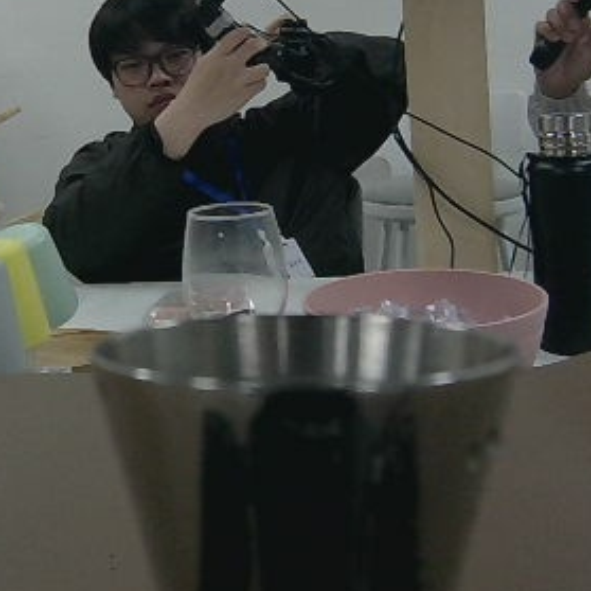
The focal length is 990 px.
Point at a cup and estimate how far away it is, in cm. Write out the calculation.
Pixel: (231, 253)
Edge pixels: (182, 260), (281, 257)
Size in pixels = √((281 − 182)² + (260 − 257)²) = 99 px
Real size ≈ 7.1 cm
Distance = focal length × real size / size in pixels = 990 × 7.1 / 99 = 71.0 cm
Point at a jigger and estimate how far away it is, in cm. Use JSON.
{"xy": [306, 454], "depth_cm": 21.0}
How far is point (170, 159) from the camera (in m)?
1.373
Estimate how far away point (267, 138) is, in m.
1.584
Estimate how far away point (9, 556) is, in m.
0.419
